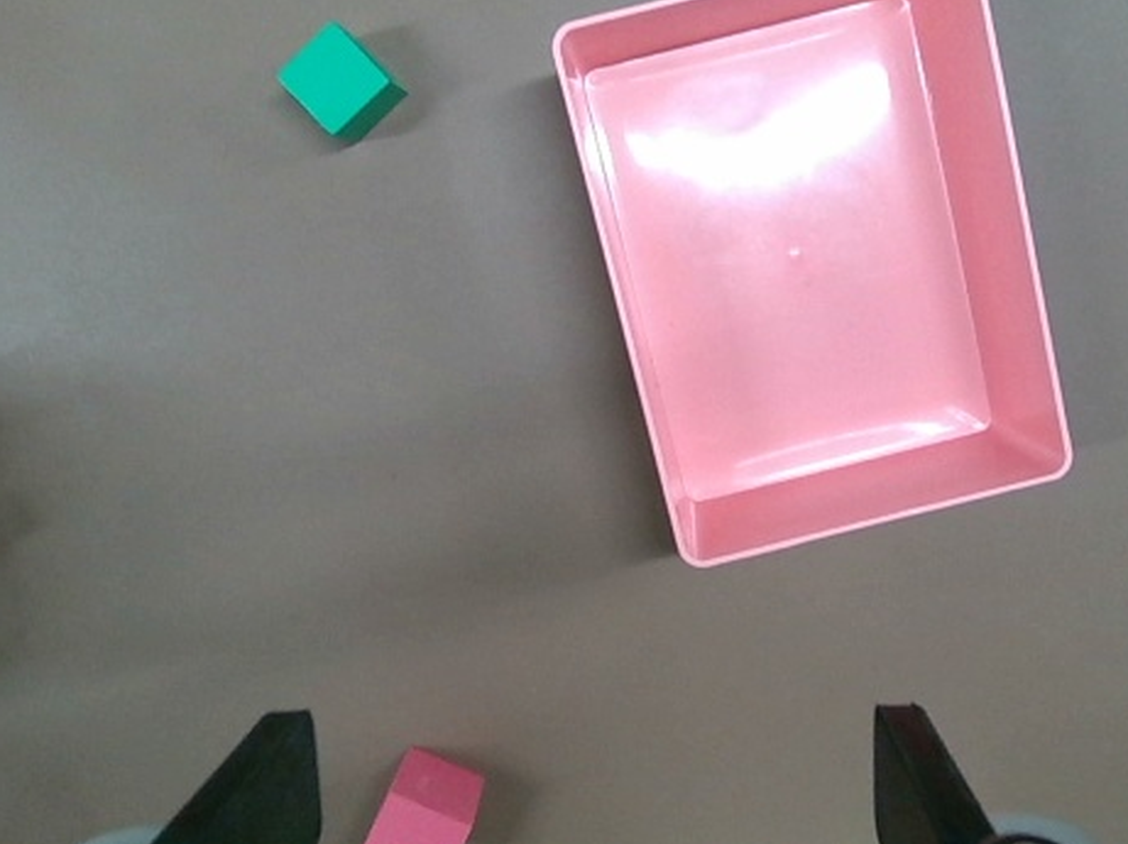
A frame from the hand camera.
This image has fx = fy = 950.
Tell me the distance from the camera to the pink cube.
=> ~24.9 inches
